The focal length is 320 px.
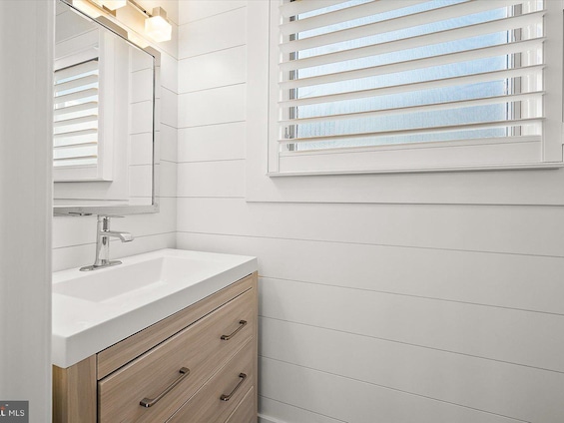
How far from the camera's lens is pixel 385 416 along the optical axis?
1111 millimetres

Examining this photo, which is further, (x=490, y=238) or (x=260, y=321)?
(x=260, y=321)

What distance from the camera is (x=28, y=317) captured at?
0.34 metres

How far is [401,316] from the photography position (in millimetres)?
1081

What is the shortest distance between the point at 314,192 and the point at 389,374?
690 mm

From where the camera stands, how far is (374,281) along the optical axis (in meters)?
1.11

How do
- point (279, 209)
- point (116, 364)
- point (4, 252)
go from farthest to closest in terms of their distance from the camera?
point (279, 209) → point (116, 364) → point (4, 252)

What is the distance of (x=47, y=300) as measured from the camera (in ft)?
1.18

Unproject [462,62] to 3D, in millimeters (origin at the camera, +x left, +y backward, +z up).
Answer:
(-560, -985, 462)

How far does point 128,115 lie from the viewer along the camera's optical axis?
119 cm

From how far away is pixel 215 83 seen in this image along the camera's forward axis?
1358mm

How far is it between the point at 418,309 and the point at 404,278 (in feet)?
0.36

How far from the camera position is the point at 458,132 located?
104 centimetres

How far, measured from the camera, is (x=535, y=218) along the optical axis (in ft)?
3.03

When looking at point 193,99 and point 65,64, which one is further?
point 193,99

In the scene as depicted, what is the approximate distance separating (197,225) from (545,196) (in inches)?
48.8

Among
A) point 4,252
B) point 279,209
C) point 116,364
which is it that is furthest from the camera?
point 279,209

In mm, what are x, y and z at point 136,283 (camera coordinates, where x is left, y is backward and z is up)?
(508, -1097, -252)

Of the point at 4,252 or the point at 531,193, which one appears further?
the point at 531,193

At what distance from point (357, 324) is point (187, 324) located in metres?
0.63

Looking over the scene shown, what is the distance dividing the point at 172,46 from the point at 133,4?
0.77 ft

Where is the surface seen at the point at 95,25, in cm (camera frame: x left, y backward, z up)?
(62, -105, 62)

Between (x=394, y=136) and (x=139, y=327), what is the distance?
94 centimetres
